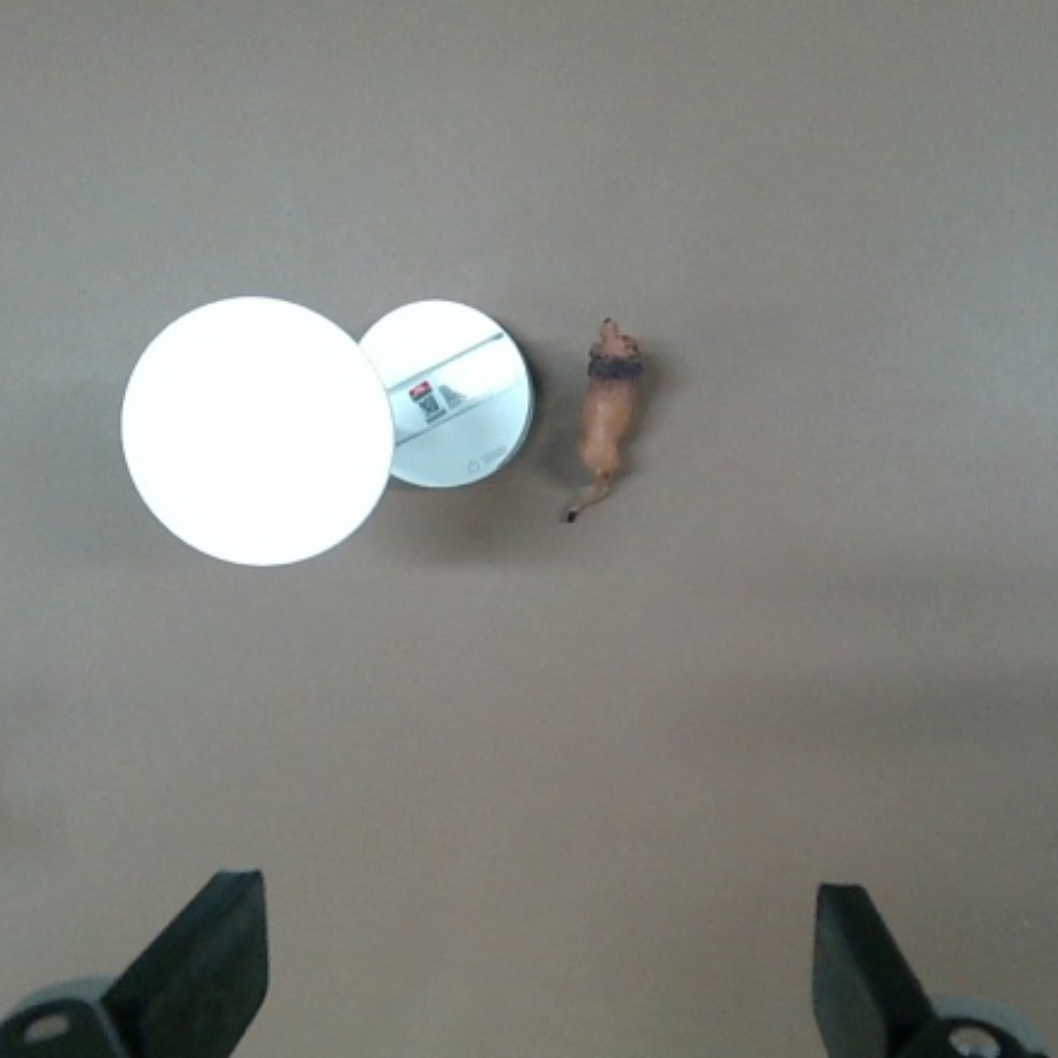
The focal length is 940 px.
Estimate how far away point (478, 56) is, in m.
0.595
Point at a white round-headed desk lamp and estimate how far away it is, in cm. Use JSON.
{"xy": [263, 427], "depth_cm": 41.1}
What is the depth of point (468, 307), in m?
0.584
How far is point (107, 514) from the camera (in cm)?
64.0
